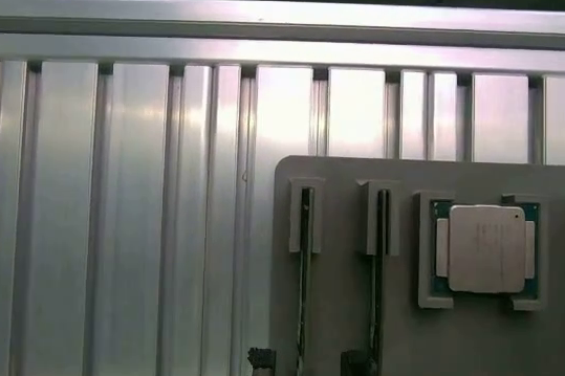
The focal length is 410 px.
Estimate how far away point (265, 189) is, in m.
0.223
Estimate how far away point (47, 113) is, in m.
0.228
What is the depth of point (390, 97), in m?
0.230
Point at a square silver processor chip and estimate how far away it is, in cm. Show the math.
Location: (485, 236)
Edge pixels: (486, 205), (486, 292)
Span in pixels = 292 - 205 = 87 px
True span ≈ 4.2 cm
Depth = focal length * true span / span in pixels = 410 * 4.2 / 87 = 19.8 cm
